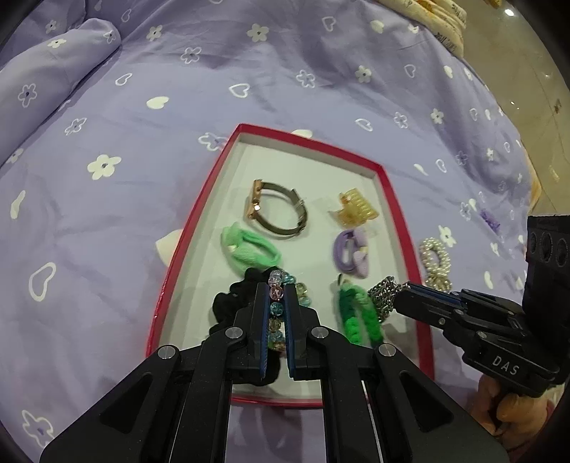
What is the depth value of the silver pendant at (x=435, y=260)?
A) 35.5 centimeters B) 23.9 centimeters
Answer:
B) 23.9 centimeters
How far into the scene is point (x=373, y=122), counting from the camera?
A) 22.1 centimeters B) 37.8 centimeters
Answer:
B) 37.8 centimeters
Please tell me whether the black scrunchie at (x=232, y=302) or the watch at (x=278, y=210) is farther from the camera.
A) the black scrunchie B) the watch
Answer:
B) the watch
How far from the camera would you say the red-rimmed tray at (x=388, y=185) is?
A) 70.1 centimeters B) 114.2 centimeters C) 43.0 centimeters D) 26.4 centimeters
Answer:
D) 26.4 centimeters
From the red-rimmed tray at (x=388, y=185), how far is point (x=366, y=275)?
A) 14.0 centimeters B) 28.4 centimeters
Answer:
A) 14.0 centimeters
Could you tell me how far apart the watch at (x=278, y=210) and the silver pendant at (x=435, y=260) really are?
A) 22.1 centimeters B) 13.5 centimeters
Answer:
A) 22.1 centimeters
